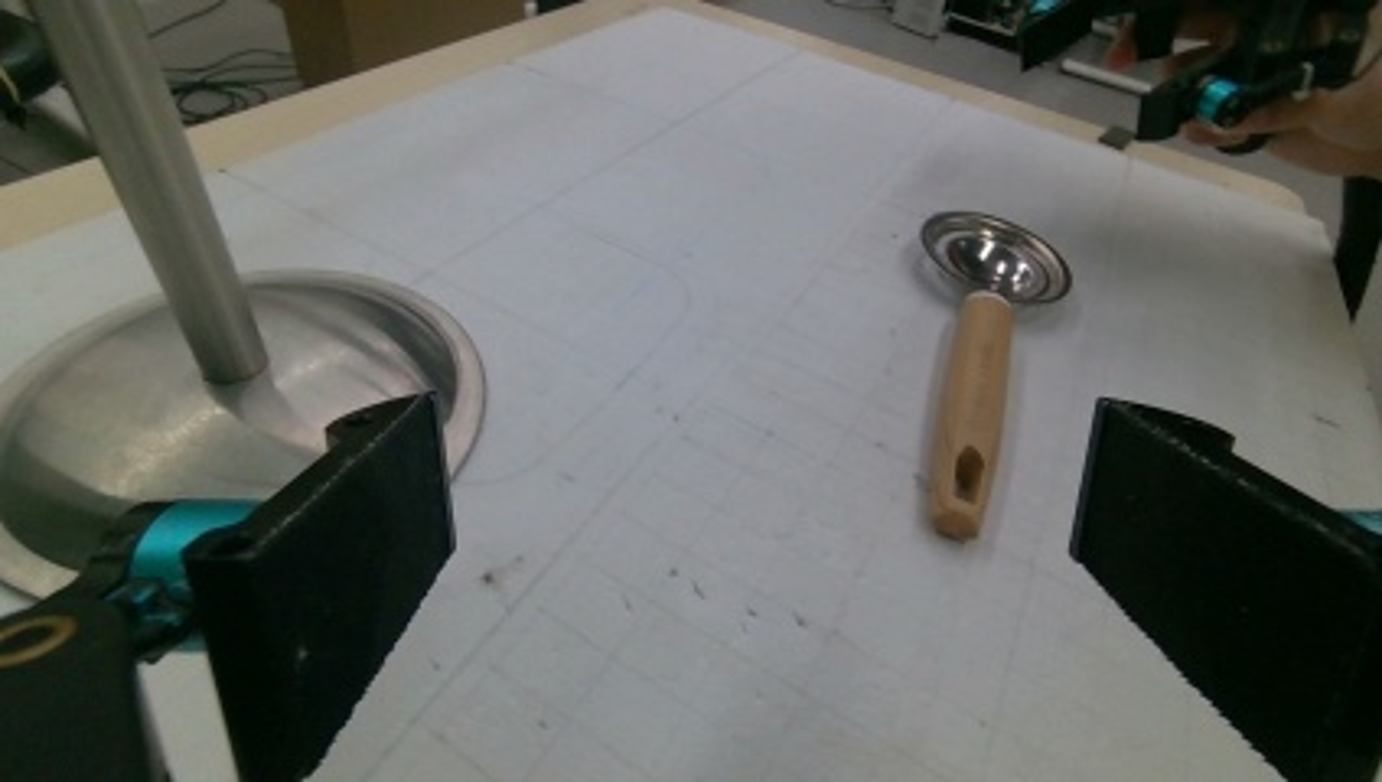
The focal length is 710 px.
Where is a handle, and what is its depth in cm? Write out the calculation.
Pixel: (976, 373)
Opposite edges: (941, 412), (1002, 420)
Apparent size = sqrt((1002 - 941)^2 + (420 - 412)^2) = 62 px
Physical size: about 2.2 cm
Depth = focal length * physical size / apparent size = 710 * 2.2 / 62 = 25.2 cm
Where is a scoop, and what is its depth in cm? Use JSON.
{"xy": [985, 252], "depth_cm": 34.6}
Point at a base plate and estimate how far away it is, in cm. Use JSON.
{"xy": [122, 434], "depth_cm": 20.9}
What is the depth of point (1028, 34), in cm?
34.7
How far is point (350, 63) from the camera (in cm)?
152.6
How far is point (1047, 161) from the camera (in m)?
0.468
